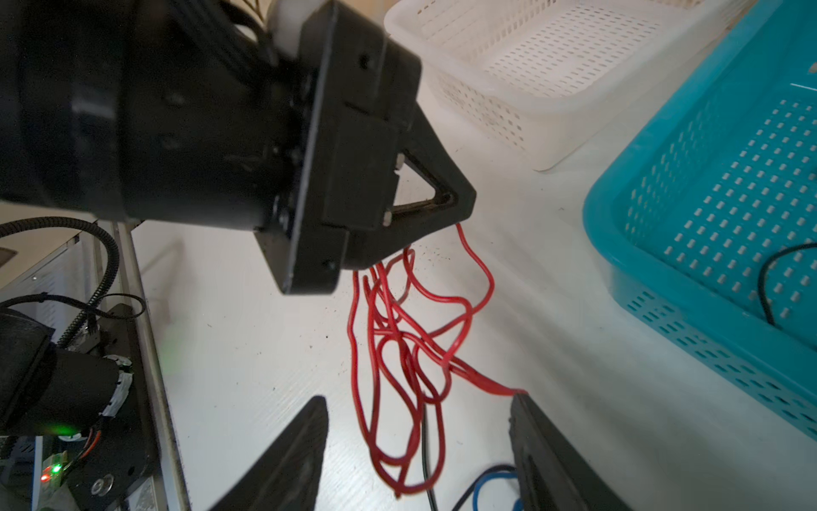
If I wanted my jaws lined up with the white basket seen at (540, 68), how far would I slide sideways?
a: 0.159 metres right b: 0.159 metres left
-> a: 0.159 metres right
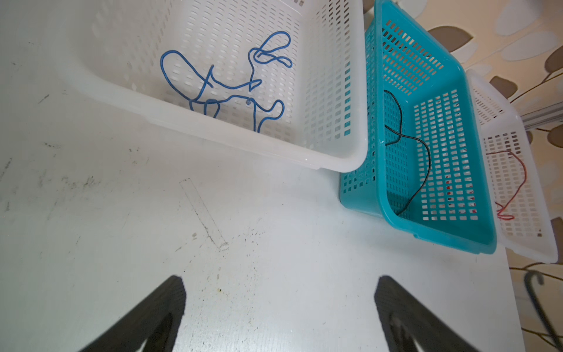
If I wanted my jaws lined up with the white basket seen at (110, 39), how far would I slide sideways?
a: 0.134 metres right b: 0.134 metres left
-> b: 0.134 metres left
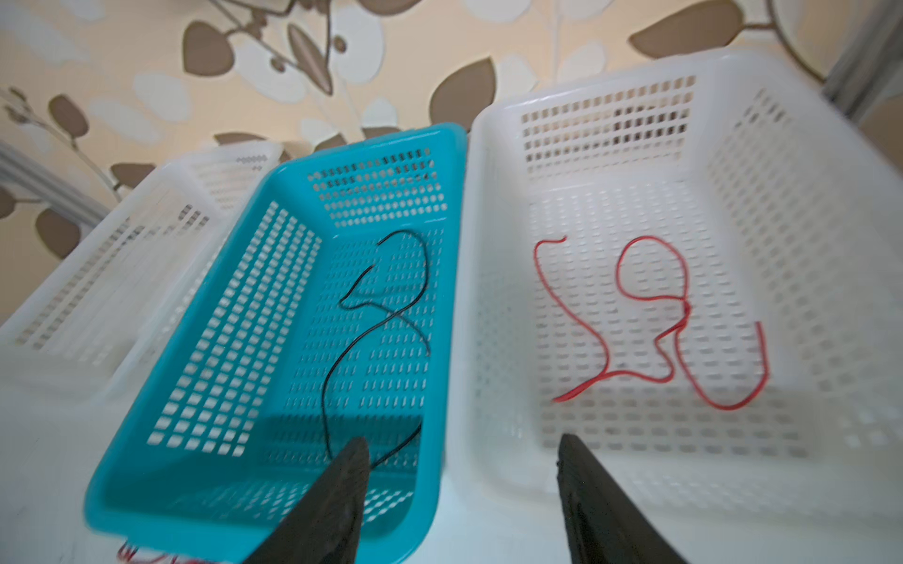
If I wanted my jaws lined up with the teal basket seen at (214, 457), how far would I slide sideways?
a: 0.228 metres right b: 0.228 metres left
-> b: 0.228 metres left
